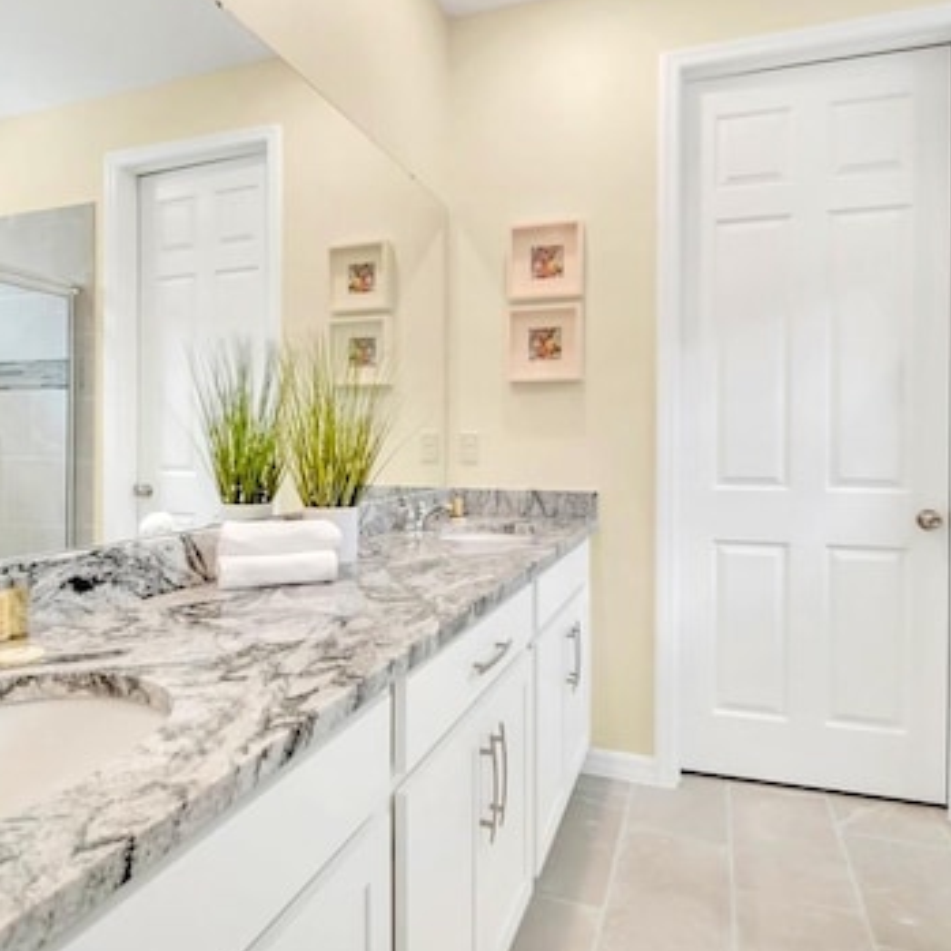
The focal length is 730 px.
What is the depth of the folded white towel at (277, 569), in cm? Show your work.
Opposite edges: (217, 573), (339, 566)
Real size ≈ 23.1 cm
Size in the image = √((339 − 217)² + (573 − 566)²) = 122 px
Distance = focal length × real size / size in the image = 730 × 23.1 / 122 = 138.2 cm
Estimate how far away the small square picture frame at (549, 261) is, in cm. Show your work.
Opposite edges: (546, 221), (546, 300)
Real size ≈ 26.4 cm
Size in the image = 300 − 221 = 79 px
Distance = focal length × real size / size in the image = 730 × 26.4 / 79 = 243.9 cm
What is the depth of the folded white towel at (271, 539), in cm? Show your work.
Opposite edges: (217, 539), (341, 534)
Real size ≈ 23.6 cm
Size in the image = √((341 − 217)² + (539 − 534)²) = 124 px
Distance = focal length × real size / size in the image = 730 × 23.6 / 124 = 138.9 cm
